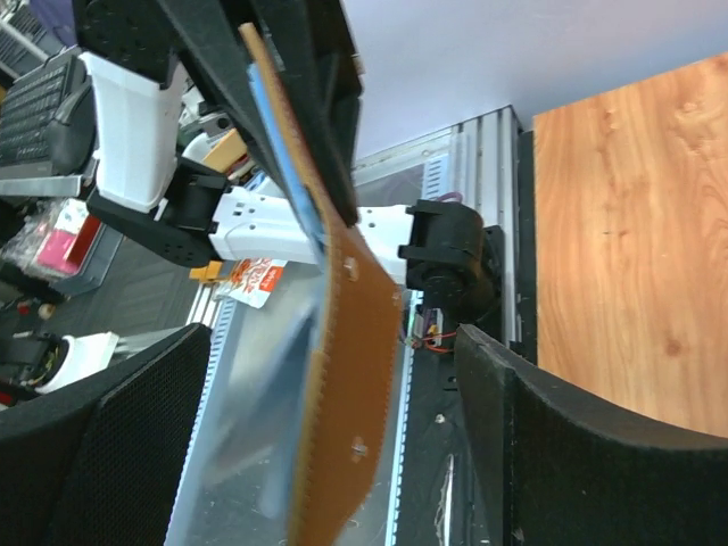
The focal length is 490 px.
### What lateral offset do the fingertips have to make up to be aligned with the brown leather located at (350, 361)?
0.2 inches right

